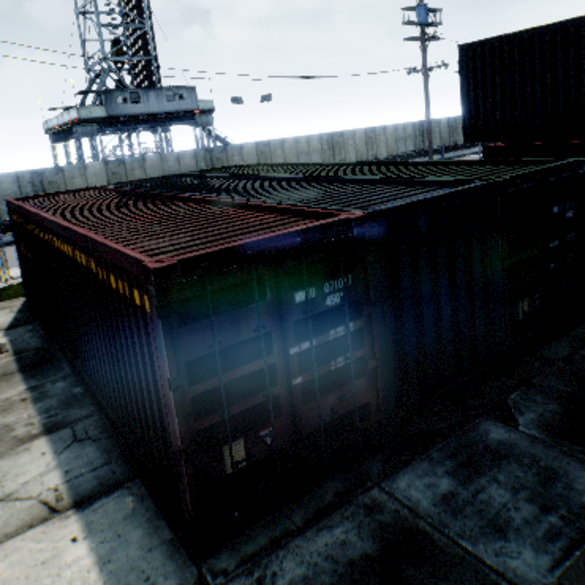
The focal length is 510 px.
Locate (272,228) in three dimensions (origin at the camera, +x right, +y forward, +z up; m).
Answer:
(-0.25, 6.17, 0.82)

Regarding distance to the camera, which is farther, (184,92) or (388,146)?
(388,146)

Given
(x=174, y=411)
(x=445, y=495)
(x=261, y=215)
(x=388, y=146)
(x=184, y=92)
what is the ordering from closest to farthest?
(x=174, y=411) < (x=445, y=495) < (x=261, y=215) < (x=184, y=92) < (x=388, y=146)

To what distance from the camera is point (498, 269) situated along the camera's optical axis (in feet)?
24.9

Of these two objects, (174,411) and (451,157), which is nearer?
(174,411)

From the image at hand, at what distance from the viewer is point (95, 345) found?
7822 mm

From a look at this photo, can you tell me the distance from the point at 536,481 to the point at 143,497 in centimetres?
448

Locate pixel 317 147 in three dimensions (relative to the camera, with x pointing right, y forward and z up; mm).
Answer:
(1948, 39315, 11778)

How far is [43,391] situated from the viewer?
30.6 feet

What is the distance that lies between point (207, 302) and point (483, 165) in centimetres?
751

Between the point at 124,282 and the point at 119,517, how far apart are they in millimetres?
2662

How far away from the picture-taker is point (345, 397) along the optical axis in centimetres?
626

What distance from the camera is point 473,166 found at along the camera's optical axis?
10.1m

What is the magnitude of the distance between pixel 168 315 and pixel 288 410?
1865 millimetres

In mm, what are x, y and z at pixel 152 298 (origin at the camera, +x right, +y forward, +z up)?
(-1285, 4678, -17)

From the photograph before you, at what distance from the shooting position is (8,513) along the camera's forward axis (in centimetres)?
642

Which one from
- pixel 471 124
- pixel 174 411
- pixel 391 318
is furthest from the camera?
pixel 471 124

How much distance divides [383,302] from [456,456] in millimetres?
2016

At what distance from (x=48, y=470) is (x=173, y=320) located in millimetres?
3800

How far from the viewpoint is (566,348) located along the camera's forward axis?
868 centimetres

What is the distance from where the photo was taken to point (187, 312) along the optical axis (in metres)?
4.87

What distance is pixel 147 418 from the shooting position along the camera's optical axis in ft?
20.4
